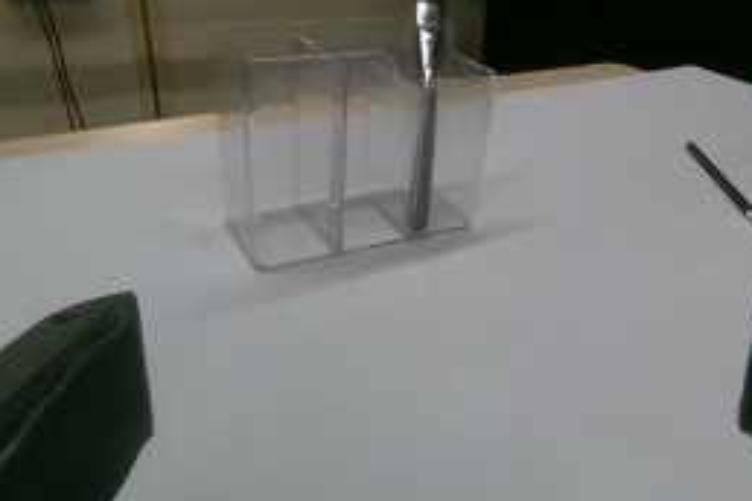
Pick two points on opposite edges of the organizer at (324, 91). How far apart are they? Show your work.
Real size ~ 11.5 cm
Opposite edges: (351, 23), (366, 246)
Size in the image = sqrt((366 - 351)**2 + (246 - 23)**2) = 224 px
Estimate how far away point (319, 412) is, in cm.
23.0
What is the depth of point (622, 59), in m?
1.43
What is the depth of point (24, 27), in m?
1.25
